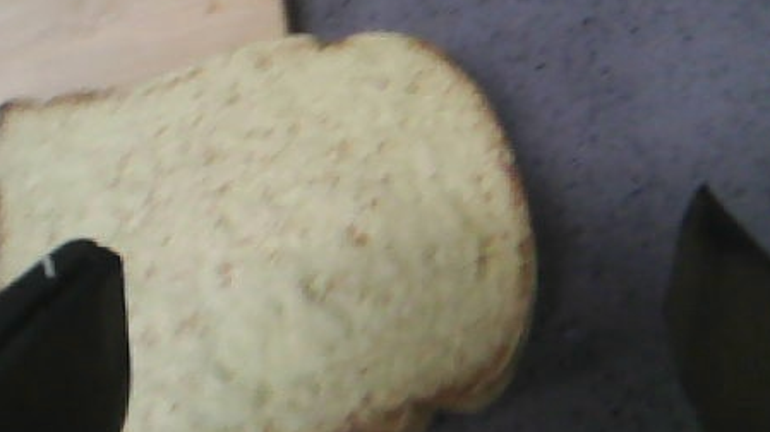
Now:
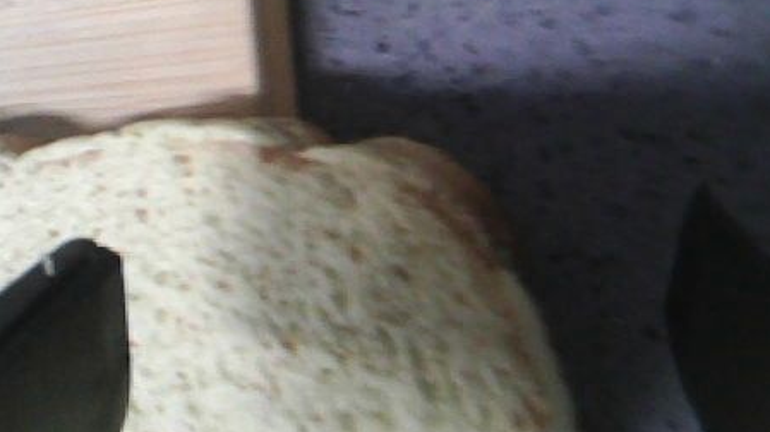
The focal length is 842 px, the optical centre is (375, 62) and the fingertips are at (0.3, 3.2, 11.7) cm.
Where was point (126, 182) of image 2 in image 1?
[220, 84]
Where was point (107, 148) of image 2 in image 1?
[206, 66]
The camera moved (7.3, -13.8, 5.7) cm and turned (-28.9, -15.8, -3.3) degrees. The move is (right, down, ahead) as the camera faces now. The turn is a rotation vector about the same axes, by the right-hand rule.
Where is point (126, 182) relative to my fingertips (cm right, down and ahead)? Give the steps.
Match in image 1: (220, 84)
Lens distortion: small
Corrected for the turn = (220, 84) rotated by (28.9, 15.8, 3.3) degrees = (467, -378)
Disparity in y = -378 - 182 = -560 px
Pixels from centre = -378 - 62 = -440 px
Depth = (focal length × move down - pixels from centre × move ahead) / disparity = (842 × (-13.8) - (-440) × 5.7) / (-560) = (-11619.6 - (-2508)) / (-560) = -9111.6 / (-560) = 16.3 cm
Right of the camera = (x - centre x) × depth / focal length = (126 - 375) × 16.3 / 842 = -4.8 cm
Down from the camera = (y - centre y) × depth / focal length = (182 - 62) × 16.3 / 842 = 2.3 cm
Offset = (right, down, depth) - fingertips = (-4.8, 2.3, 16.3) - (0.3, 3.2, 11.7) = (-5.1, -0.9, 4.6) cm
Between the fingers? no
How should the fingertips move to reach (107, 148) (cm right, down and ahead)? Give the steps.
Match in image 1: (206, 66)
Lens distortion: small
Corrected for the turn = (206, 66) rotated by (28.9, 15.8, 3.3) degrees = (452, -400)
Disparity in y = -400 - 148 = -548 px
Pixels from centre = -400 - 62 = -462 px
Depth = (focal length × move down - pixels from centre × move ahead) / disparity = (842 × (-13.8) - (-462) × 5.7) / (-548) = (-11619.6 - (-2633.4)) / (-548) = -8986.2 / (-548) = 16.4 cm
Right of the camera = (x - centre x) × depth / focal length = (107 - 375) × 16.4 / 842 = -5.2 cm
Down from the camera = (y - centre y) × depth / focal length = (148 - 62) × 16.4 / 842 = 1.7 cm
Offset = (right, down, depth) - fingertips = (-5.2, 1.7, 16.4) - (0.3, 3.2, 11.7) = (-5.5, -1.5, 4.7) cm
Between the fingers? no
